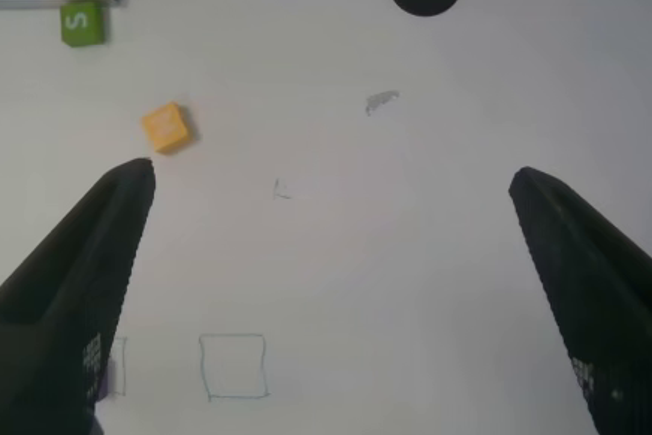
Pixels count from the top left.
(1) From this photo, how wide is the square located at (x=232, y=352)?
Solution: Approx. 47 mm
(2) How far away does the square located at (x=232, y=352) sit from the point where this was shot?
Solution: Approx. 371 mm
